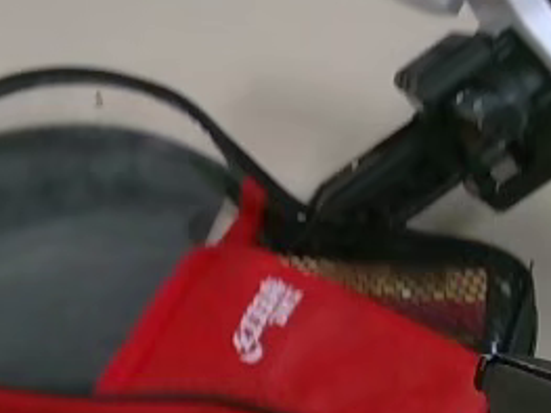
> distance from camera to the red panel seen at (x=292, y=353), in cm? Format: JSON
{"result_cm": 27.7}
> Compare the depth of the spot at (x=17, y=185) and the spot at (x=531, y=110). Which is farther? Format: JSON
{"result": "spot at (x=17, y=185)"}
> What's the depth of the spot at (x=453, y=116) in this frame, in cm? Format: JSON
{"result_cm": 29.6}
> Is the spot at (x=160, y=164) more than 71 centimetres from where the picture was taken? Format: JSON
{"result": false}
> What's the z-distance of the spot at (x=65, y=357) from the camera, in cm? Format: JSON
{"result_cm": 28.4}
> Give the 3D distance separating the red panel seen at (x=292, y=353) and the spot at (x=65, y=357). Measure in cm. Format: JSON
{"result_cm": 8.0}
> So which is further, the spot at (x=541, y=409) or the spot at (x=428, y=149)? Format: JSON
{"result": "spot at (x=428, y=149)"}
